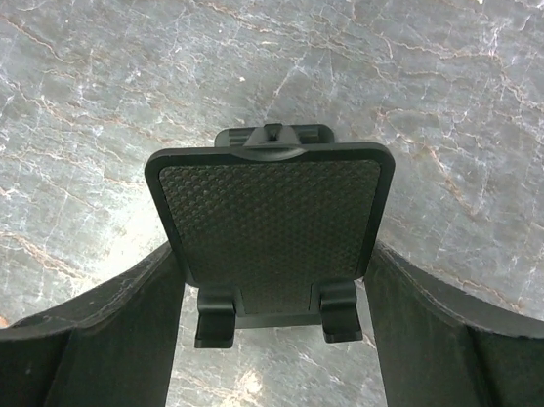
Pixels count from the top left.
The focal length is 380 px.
Between point <315, 370> and point <178, 152>, the greater distance from the camera belongs to point <315, 370>.
For point <201, 100> versus point <220, 181>, closer to the camera is point <220, 181>.
Point <5, 189> and point <184, 227> sit about 17.6 cm from each other.
